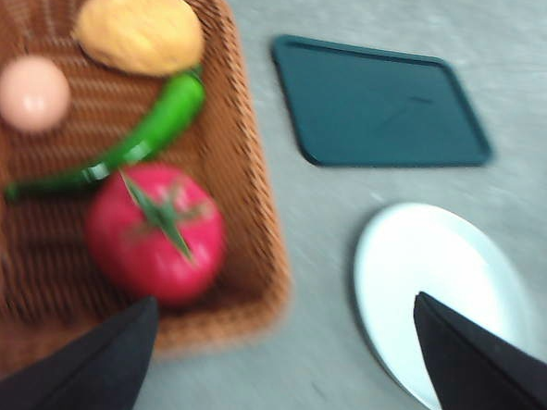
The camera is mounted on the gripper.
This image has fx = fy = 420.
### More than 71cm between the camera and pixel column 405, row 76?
No.

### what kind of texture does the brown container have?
it has a woven, wicker-like texture.

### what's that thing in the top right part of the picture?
it's a dark green rectangular tray with rounded corners.

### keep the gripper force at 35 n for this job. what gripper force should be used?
35 n

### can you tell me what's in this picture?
a brown basket holding a tomato, a green pepper, an egg-like item and a yellowish potato-like item sits on a grey surface beside a dark green tray and a white plate, with black gripper fingers at the bottom.

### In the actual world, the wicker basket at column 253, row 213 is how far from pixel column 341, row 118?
20.4cm.

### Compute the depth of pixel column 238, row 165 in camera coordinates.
31.1cm.

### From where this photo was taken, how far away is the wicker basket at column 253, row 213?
29.1cm.

